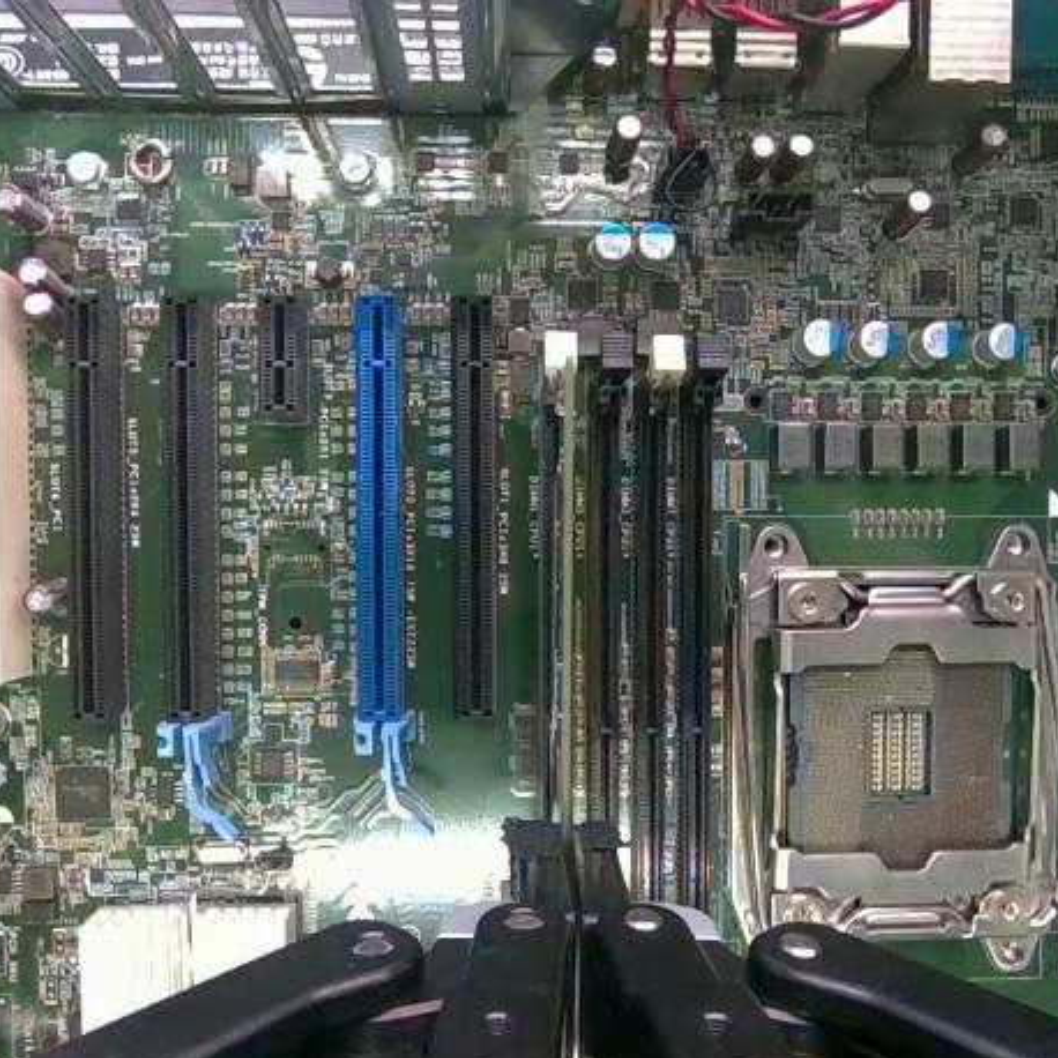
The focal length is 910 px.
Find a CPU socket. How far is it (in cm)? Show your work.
Pixel: (902, 763)
Edge pixels: (907, 935), (911, 568)
Apparent size = √((911 − 907)² + (935 − 568)²) = 367 px
True size ≈ 8.4 cm
Distance from the camera = focal length × true size / apparent size = 910 × 8.4 / 367 = 20.8 cm
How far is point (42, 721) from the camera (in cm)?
20.2
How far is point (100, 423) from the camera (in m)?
0.20
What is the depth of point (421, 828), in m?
0.20
